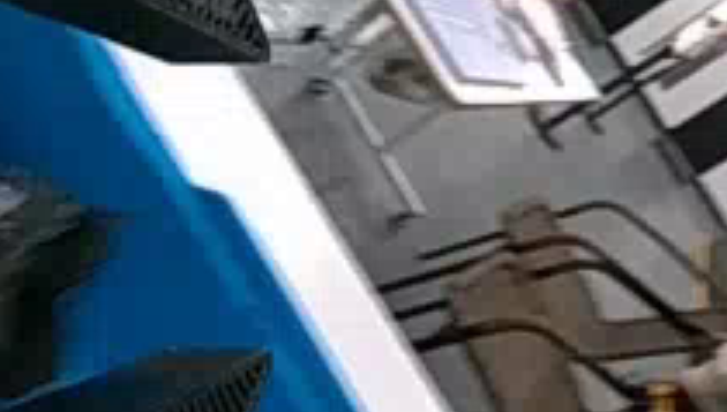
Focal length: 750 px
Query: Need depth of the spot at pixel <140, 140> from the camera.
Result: roughly 0.28 m
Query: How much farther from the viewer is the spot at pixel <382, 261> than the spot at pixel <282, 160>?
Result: roughly 1.64 m
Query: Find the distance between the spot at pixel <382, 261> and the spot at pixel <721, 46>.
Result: roughly 6.19 m
